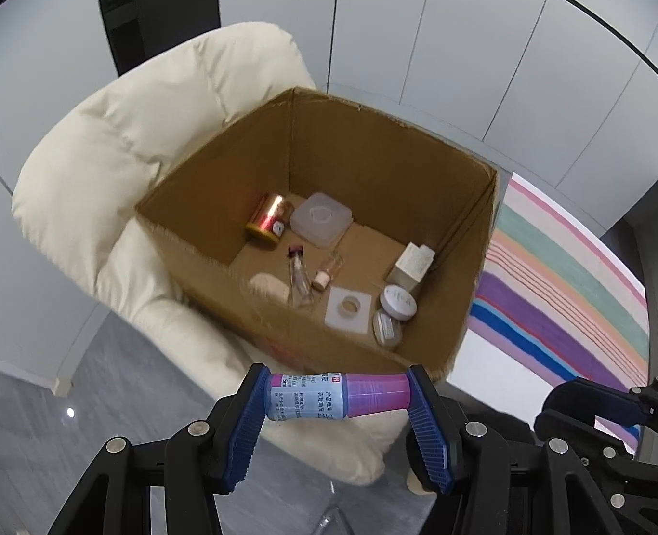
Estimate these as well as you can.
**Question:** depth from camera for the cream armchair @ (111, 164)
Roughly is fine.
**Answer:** Estimated at 11 in.

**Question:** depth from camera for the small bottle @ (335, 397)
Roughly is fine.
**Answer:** Estimated at 4 in.

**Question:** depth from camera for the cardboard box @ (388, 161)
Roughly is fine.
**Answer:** Estimated at 16 in.

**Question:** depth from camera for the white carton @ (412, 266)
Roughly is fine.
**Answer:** Estimated at 17 in.

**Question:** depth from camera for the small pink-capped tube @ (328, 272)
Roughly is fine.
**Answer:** Estimated at 18 in.

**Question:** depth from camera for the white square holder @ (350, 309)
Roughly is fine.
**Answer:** Estimated at 17 in.

